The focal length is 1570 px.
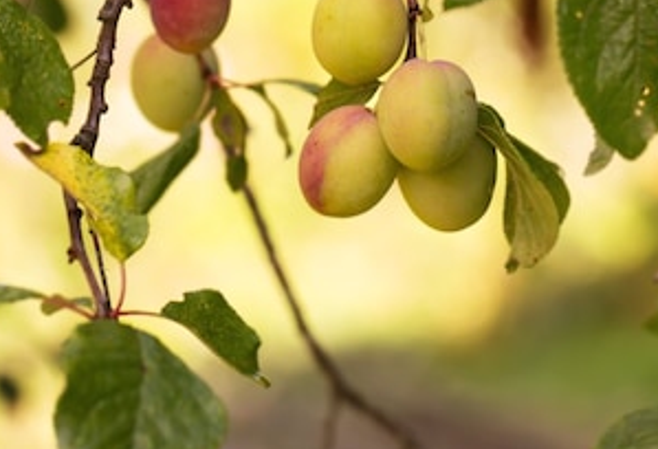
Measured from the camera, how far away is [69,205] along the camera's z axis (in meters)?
0.51

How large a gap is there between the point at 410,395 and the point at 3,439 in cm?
178

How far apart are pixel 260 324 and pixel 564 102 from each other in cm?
178

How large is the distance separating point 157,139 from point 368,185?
2.41 metres

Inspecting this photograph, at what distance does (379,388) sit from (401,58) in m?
4.53

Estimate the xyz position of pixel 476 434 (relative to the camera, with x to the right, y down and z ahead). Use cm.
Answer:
(43, 62, 465)

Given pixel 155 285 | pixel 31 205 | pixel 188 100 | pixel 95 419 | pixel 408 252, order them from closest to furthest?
pixel 95 419
pixel 188 100
pixel 31 205
pixel 155 285
pixel 408 252

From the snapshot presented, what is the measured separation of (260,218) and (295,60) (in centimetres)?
476

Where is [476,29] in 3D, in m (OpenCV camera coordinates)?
(0.57, -0.75, 6.01)

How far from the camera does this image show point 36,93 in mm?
519

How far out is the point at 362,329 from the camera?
5.68 metres

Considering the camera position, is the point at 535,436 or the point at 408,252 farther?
the point at 408,252

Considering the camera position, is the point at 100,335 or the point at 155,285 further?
the point at 155,285

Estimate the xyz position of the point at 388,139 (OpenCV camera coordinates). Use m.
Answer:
(0.02, -0.03, 0.54)

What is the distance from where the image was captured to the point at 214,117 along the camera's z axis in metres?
0.76

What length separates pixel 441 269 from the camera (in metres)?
6.01

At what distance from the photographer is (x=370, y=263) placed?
5930mm

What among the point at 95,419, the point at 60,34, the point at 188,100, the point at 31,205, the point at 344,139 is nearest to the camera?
the point at 95,419

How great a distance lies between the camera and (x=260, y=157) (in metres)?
4.84

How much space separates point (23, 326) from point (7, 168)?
6.96 feet

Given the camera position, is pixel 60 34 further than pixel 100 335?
Yes

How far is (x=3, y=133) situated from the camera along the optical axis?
3589 millimetres

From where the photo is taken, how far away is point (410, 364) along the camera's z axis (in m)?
5.55
